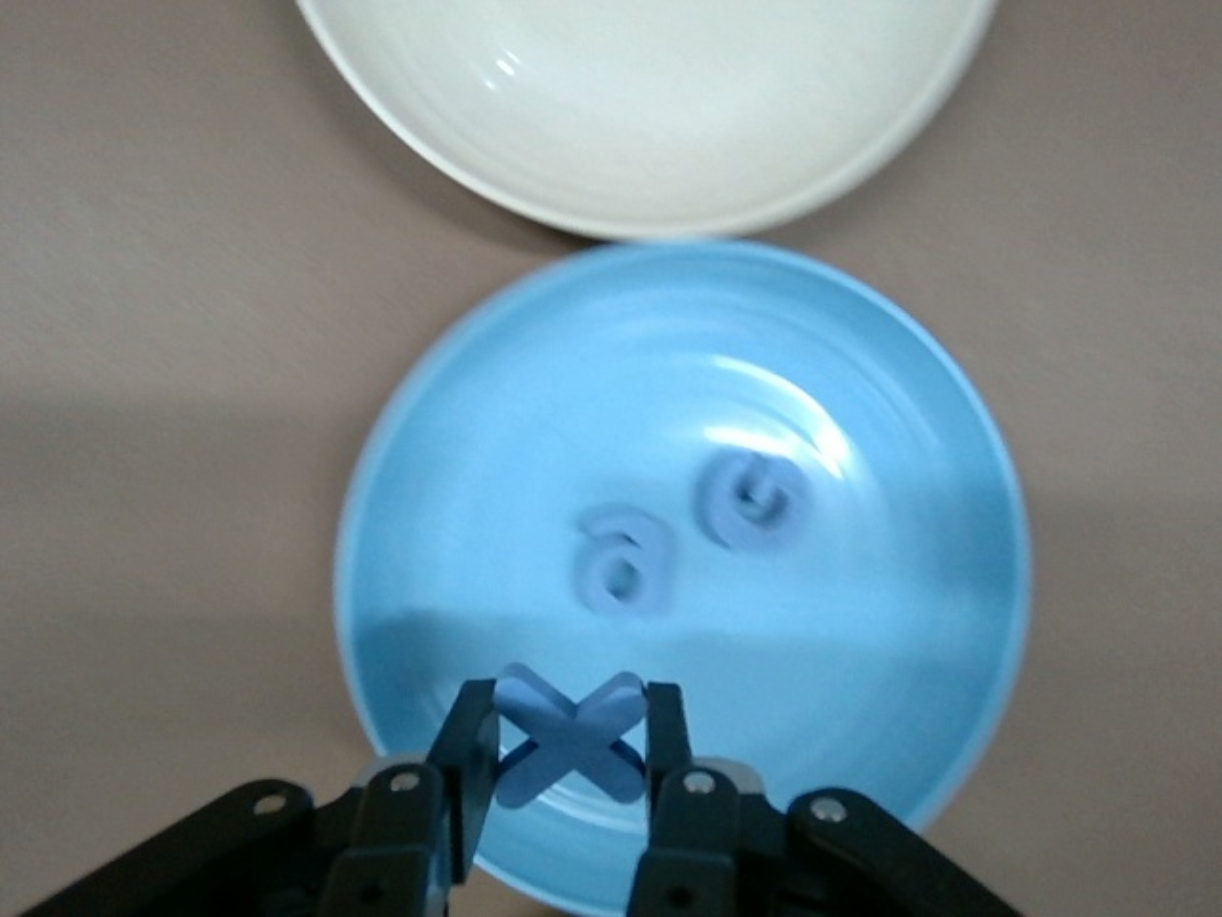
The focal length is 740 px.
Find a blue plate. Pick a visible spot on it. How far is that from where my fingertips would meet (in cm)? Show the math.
Where the fingertips would meet: pixel (570, 746), depth ≈ 16.4 cm
Blue plate: pixel (846, 658), depth ≈ 22.9 cm
Ahead = object depth - fingertip depth = 22.9 - 16.4 = 6.5 cm
Right of the fingertips ≈ 8.2 cm
Down from the fingertips ≈ -0.3 cm
Straight-line distance = √(ahead² + right² + down²) = √(6.5² + 8.2² + (-0.3)²) = 10.5 cm
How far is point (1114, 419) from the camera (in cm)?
23.8
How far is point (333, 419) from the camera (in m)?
0.217
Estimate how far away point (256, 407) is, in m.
0.215
